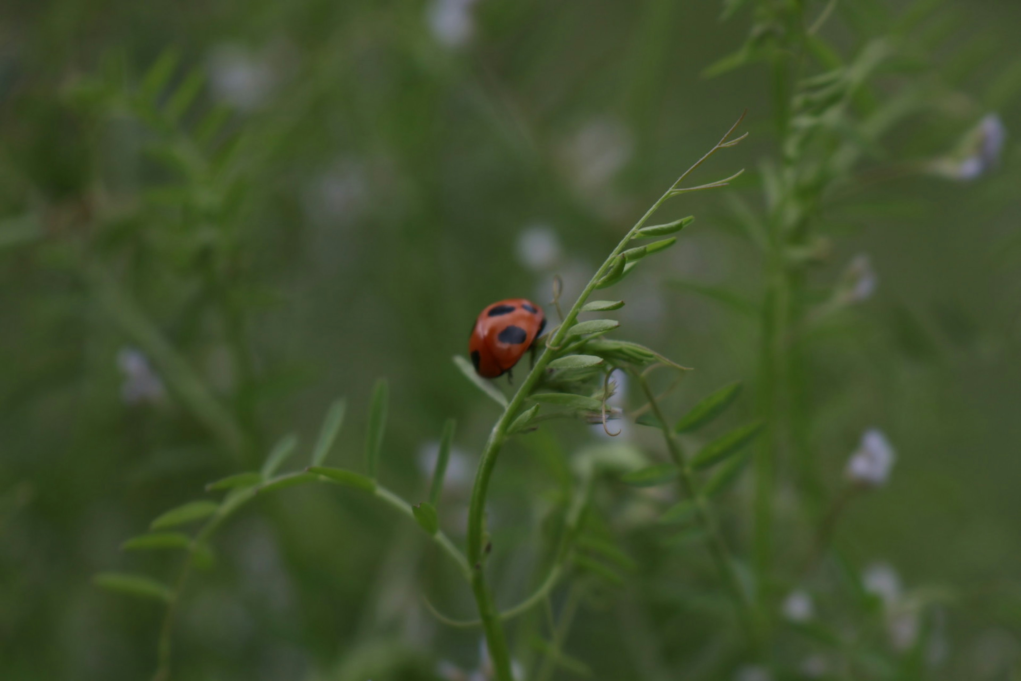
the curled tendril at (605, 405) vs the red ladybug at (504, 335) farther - The red ladybug
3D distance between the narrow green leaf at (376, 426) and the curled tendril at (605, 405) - 3 cm
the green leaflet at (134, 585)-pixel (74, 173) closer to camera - The green leaflet at (134, 585)
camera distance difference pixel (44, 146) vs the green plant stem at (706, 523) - 4 cm
